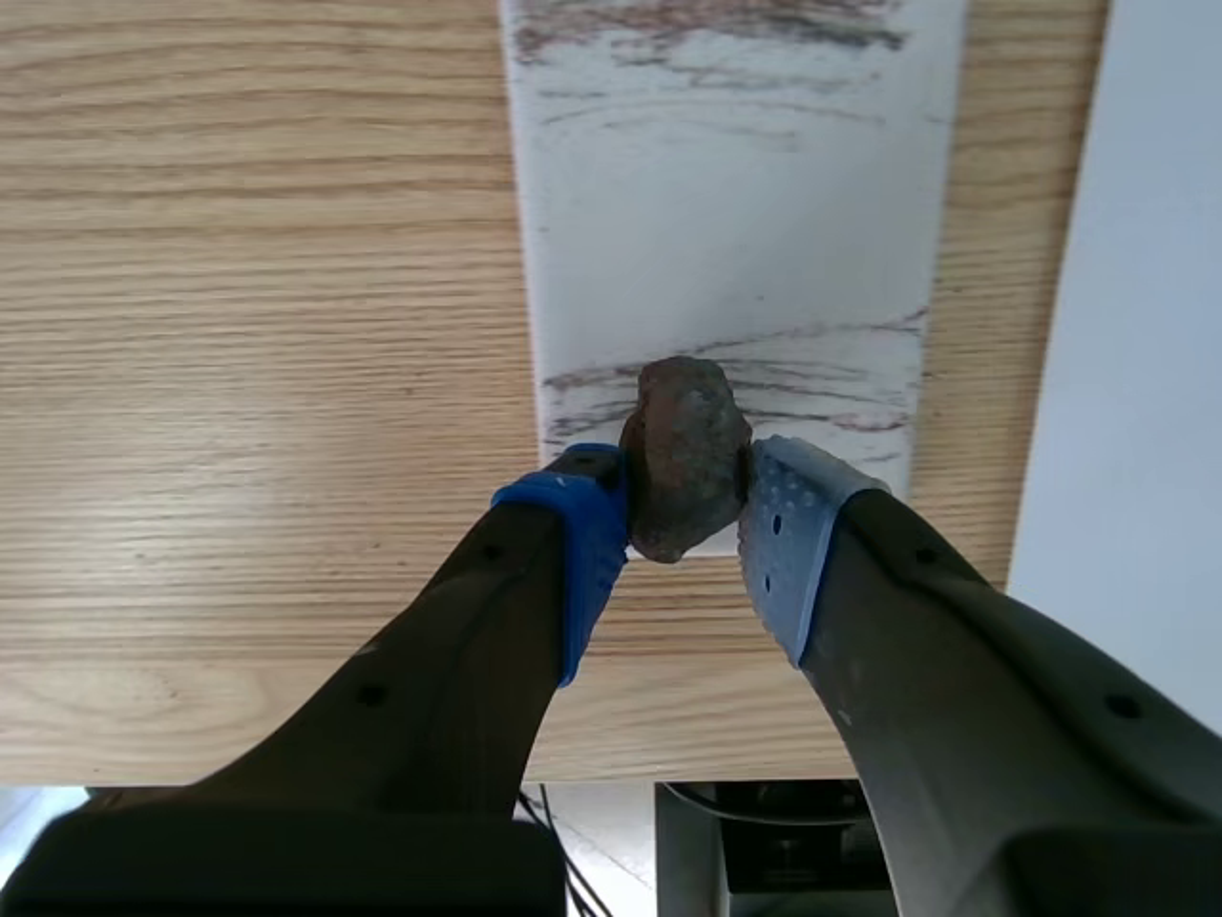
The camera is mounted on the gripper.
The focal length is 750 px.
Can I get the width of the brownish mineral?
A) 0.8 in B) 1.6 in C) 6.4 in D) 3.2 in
A
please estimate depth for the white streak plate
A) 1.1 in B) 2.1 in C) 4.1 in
C
